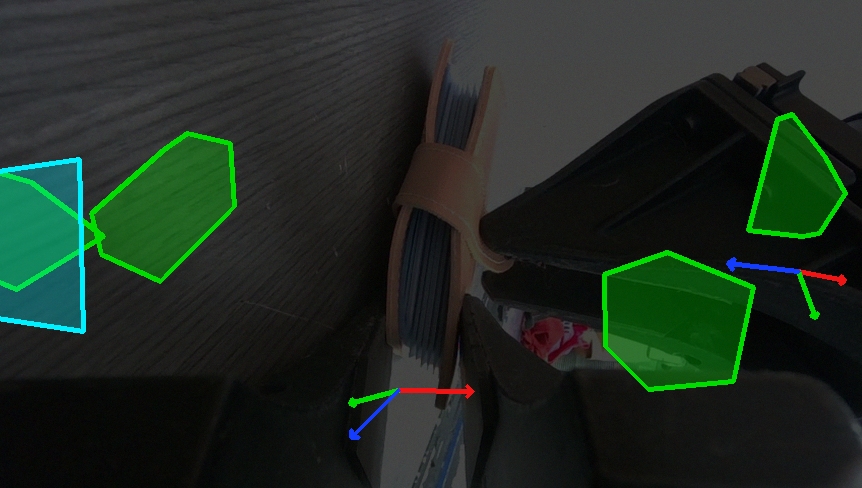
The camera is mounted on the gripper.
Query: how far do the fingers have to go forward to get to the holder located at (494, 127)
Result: 4.2 cm
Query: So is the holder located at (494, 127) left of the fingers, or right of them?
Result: right
